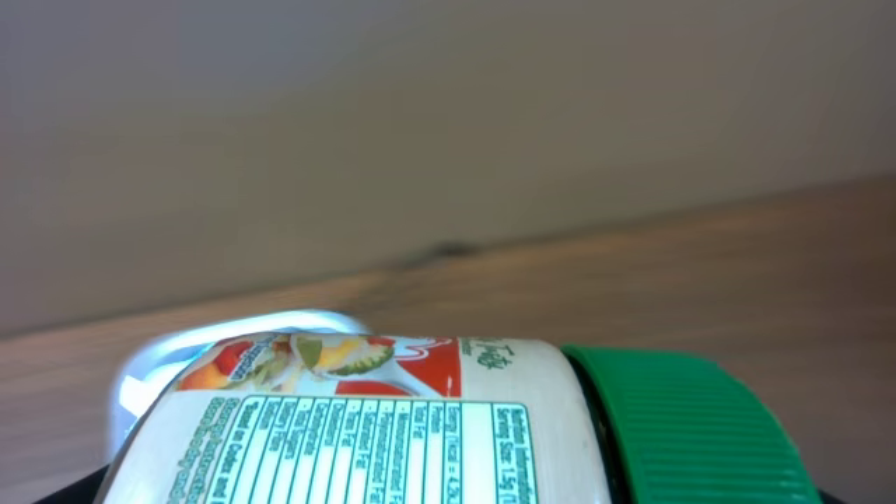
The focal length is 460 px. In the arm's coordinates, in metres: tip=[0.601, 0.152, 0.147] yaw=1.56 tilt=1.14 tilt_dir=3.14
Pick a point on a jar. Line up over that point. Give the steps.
Jar: at (391, 429)
Spot straight below the gripper: below the picture
Error right in the picture ≈ -0.006 m
Error up in the picture ≈ -0.016 m (measured in the arm's xy plane; from this camera angle, the point appears above the landing spot)
Picture right, in the arm's axes = (cos(yaw), sin(yaw)) = (cos(1.56), sin(1.56)) = (0.011, 1.000)
Picture up, in the arm's axes = (-sin(yaw), cos(yaw)) = (-1.000, 0.011)
Move = error right × picture right + error up × picture up = -0.006 × (0.011, 1.000) + (-0.016) × (-1.000, 0.011) = (0.016, -0.006) m
New position = tip + move = (0.601, 0.152) + (0.016, -0.006) = (0.617, 0.146) m
Length of the move = √(0.016² + (-0.006)²) = 0.017 m
Lined up before moving (within 0.02 m)? 0.017 < 0.02, so yes
